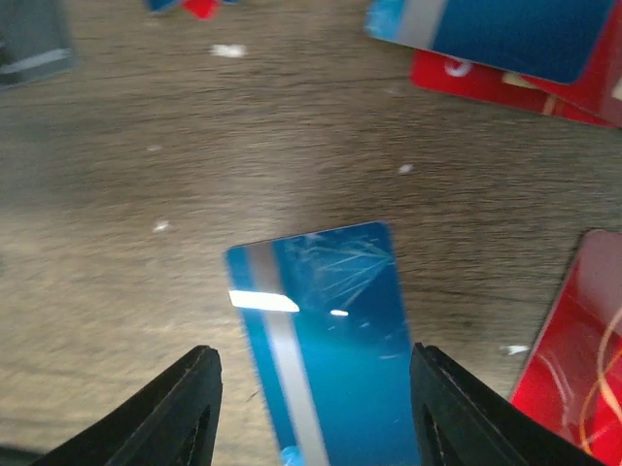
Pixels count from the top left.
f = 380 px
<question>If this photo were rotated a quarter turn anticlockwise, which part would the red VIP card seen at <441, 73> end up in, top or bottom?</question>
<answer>Top</answer>
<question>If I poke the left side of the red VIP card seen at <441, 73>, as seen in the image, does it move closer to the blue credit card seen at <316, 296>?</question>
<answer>No</answer>
